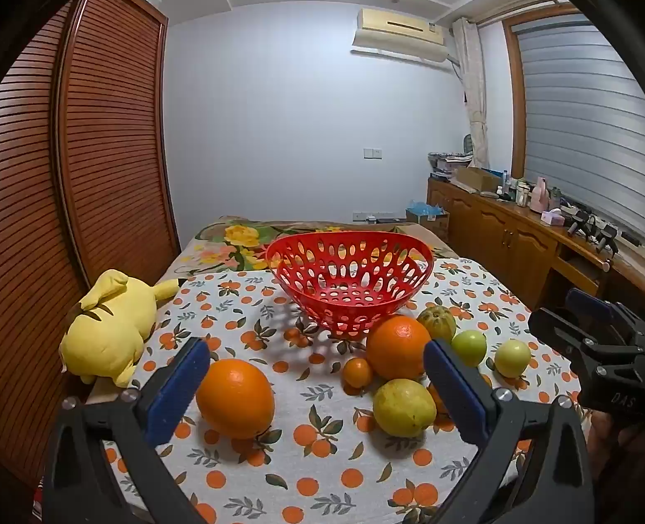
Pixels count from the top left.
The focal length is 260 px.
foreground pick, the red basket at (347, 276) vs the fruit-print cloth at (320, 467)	fruit-print cloth
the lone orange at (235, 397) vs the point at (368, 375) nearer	lone orange at (235, 397)
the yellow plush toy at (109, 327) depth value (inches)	17.5
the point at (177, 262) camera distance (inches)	42.4
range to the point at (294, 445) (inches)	8.1
